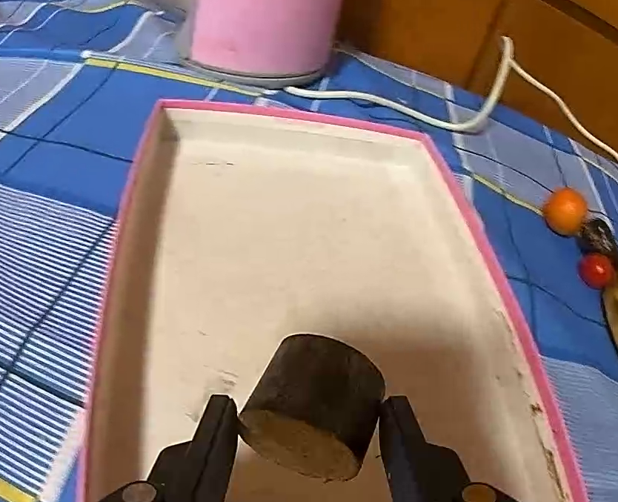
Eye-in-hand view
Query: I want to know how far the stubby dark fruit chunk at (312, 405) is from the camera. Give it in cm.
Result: 9.3
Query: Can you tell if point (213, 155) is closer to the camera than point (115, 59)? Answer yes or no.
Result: yes
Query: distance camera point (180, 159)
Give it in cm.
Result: 27.9
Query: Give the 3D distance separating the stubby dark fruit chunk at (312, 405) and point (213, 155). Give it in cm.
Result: 22.6
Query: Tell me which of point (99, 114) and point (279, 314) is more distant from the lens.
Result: point (99, 114)
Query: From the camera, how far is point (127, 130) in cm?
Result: 29.6
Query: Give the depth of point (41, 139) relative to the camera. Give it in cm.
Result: 27.4
